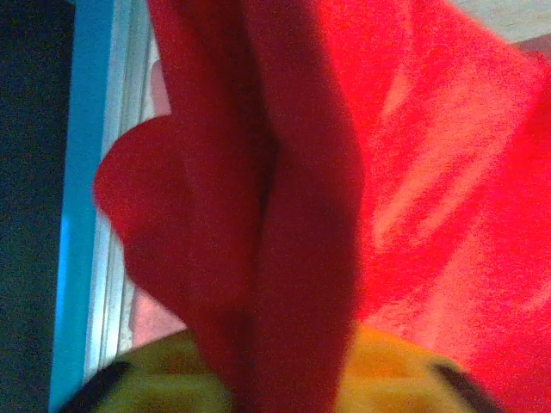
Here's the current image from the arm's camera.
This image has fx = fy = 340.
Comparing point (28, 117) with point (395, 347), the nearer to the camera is point (395, 347).
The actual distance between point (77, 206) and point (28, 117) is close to 2.8 inches.
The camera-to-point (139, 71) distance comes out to 9.2 inches.
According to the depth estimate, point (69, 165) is 9.9 inches from the camera.
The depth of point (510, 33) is 6.8 inches.
